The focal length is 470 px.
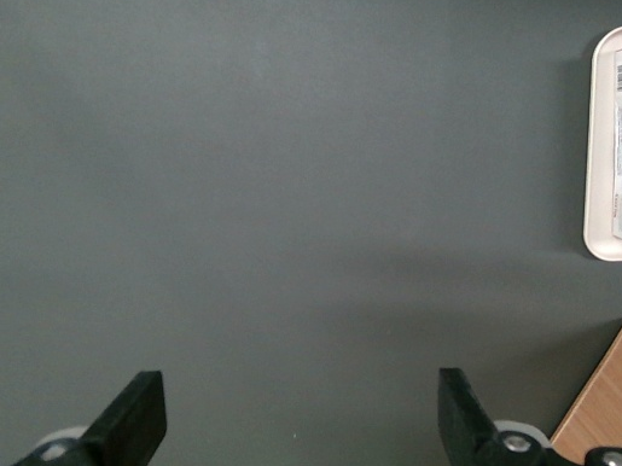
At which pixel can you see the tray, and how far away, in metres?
(596,168), 0.525 metres

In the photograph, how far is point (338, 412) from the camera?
2.042 ft

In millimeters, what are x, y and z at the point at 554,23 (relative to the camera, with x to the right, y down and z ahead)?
(272, -234, 503)

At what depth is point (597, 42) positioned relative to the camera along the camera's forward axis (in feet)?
1.646

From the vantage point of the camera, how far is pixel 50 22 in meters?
0.552

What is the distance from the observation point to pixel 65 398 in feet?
2.147

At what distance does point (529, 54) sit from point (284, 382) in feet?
1.634

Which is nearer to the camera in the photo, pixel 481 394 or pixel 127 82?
pixel 127 82

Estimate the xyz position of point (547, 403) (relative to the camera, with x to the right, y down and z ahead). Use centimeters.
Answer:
(30.7, 22.1, 59.5)

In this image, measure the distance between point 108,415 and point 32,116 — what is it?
1.871ft

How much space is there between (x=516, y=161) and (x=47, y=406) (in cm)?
69.2

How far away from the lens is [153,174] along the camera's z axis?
0.579 m

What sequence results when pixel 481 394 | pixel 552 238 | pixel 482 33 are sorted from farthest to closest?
pixel 481 394, pixel 552 238, pixel 482 33

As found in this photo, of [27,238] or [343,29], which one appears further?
[27,238]

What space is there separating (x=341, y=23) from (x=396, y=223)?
0.240 metres

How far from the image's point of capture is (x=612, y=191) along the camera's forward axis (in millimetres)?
529

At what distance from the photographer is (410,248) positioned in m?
0.568

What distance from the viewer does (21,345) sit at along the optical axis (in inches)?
25.34
